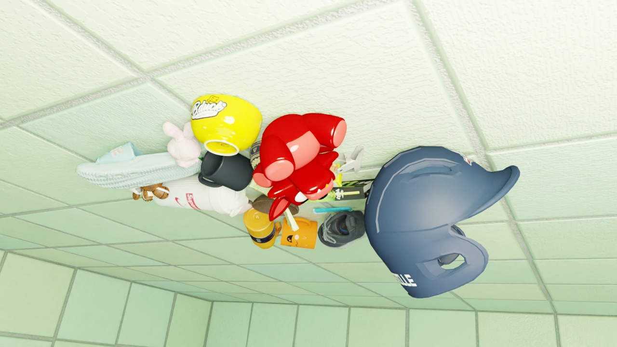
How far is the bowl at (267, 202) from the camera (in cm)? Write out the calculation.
Edges: (254, 200), (296, 214)
True span across the view ≈ 11.0 cm
Apparent span = sqrt((296 - 254)^2 + (214 - 200)^2) = 44 px
Focal length ≈ 440 px
Depth = focal length * true span / apparent span = 440 * 11.0 / 44 = 110.0 cm
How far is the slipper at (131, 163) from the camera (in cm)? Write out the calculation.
Edges: (78, 165), (199, 171)
True span across the view ≈ 24.5 cm
Apparent span = sqrt((199 - 78)^2 + (171 - 165)^2) = 121 px
Depth = focal length * true span / apparent span = 440 * 24.5 / 121 = 89.1 cm
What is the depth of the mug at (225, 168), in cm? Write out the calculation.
Edges: (198, 174), (252, 174)
True span across the view ≈ 10.7 cm
Apparent span = 252 - 198 = 54 px
Depth = focal length * true span / apparent span = 440 * 10.7 / 54 = 87.2 cm
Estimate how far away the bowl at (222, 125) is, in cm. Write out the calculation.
Edges: (190, 125), (261, 125)
True span across the view ≈ 11.6 cm
Apparent span = 261 - 190 = 71 px
Depth = focal length * true span / apparent span = 440 * 11.6 / 71 = 71.9 cm
